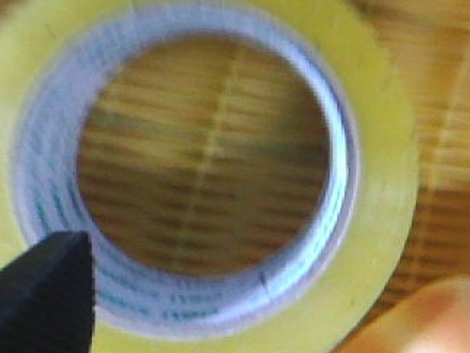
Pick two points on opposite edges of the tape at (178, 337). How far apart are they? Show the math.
Physical size ≈ 11.2 cm
Edge pixels: (11, 11), (360, 320)
Size in the image = sqrt((360 - 11)^2 + (320 - 11)^2) = 466 px
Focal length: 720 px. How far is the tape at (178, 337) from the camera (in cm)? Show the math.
Distance from the camera = focal length * physical size / size in the image = 720 * 11.2 / 466 = 17.3 cm
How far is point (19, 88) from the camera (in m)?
0.17
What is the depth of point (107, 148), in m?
0.22
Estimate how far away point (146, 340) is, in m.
0.17
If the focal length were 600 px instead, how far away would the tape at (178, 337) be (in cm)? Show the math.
Distance from the camera = focal length * physical size / size in the image = 600 * 11.2 / 466 = 14.4 cm
